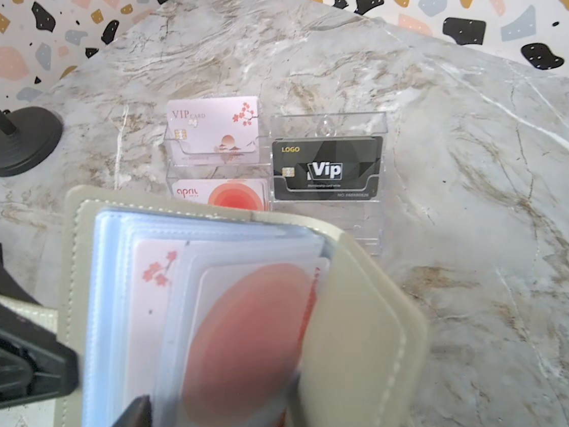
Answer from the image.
- In a horizontally flipped copy of this photo, is the black card @ 325,171 to the left or right of the blossom card @ 147,288?
a: left
b: right
- a: left
- After rotating the picture half a turn, is the pink card @ 215,130 on the right or left of the black card @ 325,171?
a: right
b: left
- a: right
- If a level laser beam moves downward across the image from its top, which of the black card @ 325,171 or the blossom card @ 147,288 does it cross first?
a: the blossom card
b: the black card
- b: the black card
- When a scanner sweeps this picture from top to bottom, does it reach the black card @ 325,171 earlier than the blossom card @ 147,288?
a: yes
b: no
- a: yes
- Judging sizes from this photo as if everything were the same distance away, would you underestimate or overestimate the size of the blossom card @ 147,288 relative to the black card @ 325,171?
a: underestimate
b: overestimate
- b: overestimate
- Rebuilding this photo as paper cutout layers, should the pink card @ 215,130 be placed behind the blossom card @ 147,288?
a: yes
b: no
- a: yes
